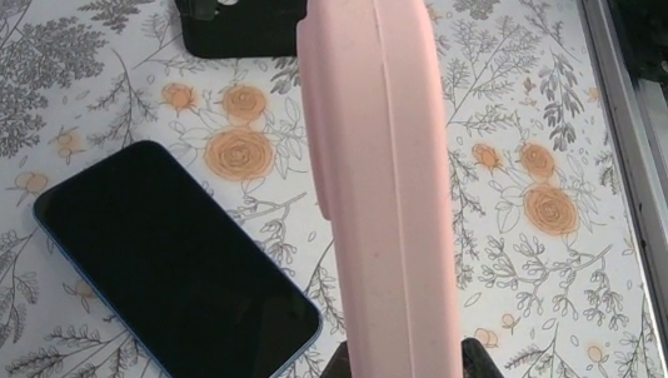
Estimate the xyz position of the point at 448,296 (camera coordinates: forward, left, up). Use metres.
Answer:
(0.060, -0.013, -0.012)

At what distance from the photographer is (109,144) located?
322 mm

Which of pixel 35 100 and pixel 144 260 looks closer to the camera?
pixel 144 260

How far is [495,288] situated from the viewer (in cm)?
31.1

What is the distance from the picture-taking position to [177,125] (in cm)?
33.7

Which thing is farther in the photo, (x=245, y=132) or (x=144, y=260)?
(x=245, y=132)

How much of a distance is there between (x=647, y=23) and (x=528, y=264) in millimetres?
297

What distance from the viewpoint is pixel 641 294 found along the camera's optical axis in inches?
12.77

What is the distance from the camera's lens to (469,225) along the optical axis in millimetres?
332

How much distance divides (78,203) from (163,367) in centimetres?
9.6

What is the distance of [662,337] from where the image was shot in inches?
12.20

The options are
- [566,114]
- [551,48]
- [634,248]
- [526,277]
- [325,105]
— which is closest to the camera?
[325,105]

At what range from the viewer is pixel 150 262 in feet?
0.92

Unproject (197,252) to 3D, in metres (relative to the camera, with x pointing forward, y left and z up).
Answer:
(0.287, 0.068, -0.032)

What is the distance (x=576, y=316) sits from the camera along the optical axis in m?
0.31

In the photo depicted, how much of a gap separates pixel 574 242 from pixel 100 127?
0.30 metres

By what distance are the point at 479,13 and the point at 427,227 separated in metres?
0.44

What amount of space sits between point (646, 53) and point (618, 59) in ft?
0.08

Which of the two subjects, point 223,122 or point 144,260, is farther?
point 223,122

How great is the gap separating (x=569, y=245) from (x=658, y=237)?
7.3 centimetres

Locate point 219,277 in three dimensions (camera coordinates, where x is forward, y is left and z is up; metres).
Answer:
(0.282, 0.056, -0.044)

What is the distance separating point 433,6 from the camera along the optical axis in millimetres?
443

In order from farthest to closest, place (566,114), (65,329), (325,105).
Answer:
1. (566,114)
2. (65,329)
3. (325,105)
